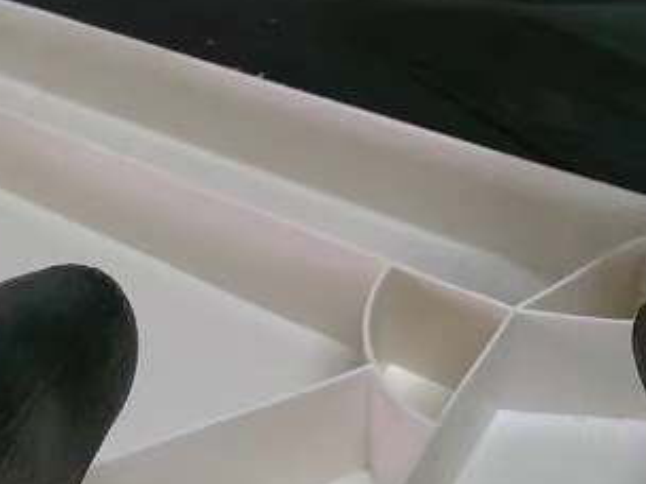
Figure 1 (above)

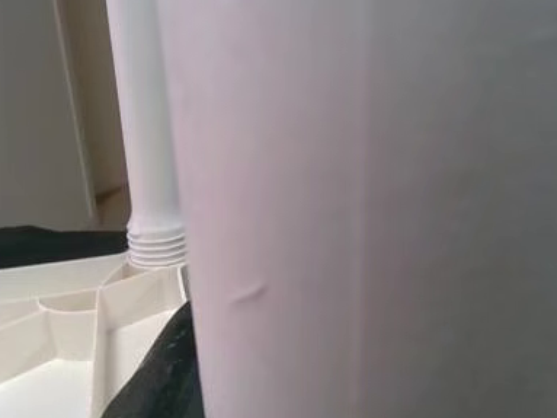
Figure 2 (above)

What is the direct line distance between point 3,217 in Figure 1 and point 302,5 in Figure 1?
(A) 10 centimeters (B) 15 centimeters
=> B
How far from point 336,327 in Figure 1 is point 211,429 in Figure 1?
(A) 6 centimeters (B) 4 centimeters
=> A
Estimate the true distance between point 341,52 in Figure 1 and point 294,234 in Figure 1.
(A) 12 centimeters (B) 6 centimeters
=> A
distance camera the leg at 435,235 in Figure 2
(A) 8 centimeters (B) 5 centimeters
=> B
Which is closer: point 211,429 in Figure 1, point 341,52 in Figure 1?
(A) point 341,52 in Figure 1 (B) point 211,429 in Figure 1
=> B
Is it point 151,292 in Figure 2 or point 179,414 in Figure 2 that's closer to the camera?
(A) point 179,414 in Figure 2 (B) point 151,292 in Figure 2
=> A
